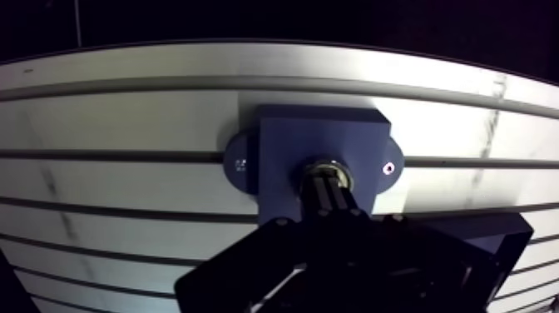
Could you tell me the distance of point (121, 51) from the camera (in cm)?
17.2

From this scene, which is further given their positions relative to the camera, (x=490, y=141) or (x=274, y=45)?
(x=490, y=141)

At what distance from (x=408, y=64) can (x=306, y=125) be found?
7.8 cm

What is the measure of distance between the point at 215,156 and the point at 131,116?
62 millimetres

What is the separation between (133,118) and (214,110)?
0.054 m

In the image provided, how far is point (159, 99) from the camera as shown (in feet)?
0.616

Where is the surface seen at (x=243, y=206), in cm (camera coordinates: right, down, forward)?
(-1.7, 3.3, 22.6)

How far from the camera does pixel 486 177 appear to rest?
0.717 feet

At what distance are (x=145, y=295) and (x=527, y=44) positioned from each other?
40.3 centimetres

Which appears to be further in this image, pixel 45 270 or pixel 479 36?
pixel 45 270

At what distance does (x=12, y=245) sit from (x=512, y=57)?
1.624 ft

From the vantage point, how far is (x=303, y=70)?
181 mm

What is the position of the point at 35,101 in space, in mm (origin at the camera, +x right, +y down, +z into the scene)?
(-168, -42, 183)

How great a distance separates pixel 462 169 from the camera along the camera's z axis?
215 millimetres

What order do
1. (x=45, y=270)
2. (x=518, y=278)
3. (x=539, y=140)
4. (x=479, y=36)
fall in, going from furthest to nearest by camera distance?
(x=518, y=278), (x=45, y=270), (x=539, y=140), (x=479, y=36)

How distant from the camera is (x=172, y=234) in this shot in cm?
23.8

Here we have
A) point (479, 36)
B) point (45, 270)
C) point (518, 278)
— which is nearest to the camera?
point (479, 36)

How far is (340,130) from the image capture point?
0.568 ft

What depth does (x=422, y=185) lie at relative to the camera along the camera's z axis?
0.722 feet

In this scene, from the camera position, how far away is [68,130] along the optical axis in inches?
7.68

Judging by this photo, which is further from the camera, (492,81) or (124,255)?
(124,255)

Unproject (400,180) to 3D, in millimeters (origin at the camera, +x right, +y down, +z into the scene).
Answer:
(97, 15, 218)

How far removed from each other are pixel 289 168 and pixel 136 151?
0.358ft
